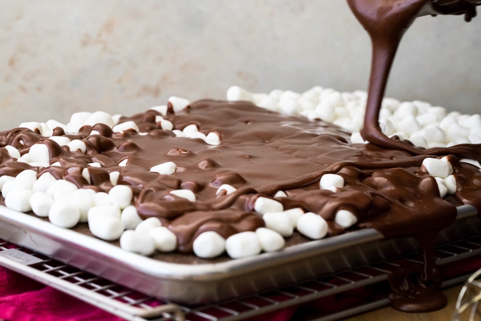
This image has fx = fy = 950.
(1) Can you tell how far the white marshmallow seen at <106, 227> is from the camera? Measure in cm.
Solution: Approximately 40.2 cm.
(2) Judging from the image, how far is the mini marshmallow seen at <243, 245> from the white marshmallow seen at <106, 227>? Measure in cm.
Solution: My estimate is 6.1 cm.
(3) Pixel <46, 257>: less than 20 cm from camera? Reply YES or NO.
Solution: NO
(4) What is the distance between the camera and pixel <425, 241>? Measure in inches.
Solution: Looks like 16.9 in.
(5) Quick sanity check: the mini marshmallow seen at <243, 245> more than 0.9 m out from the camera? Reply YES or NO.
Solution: NO
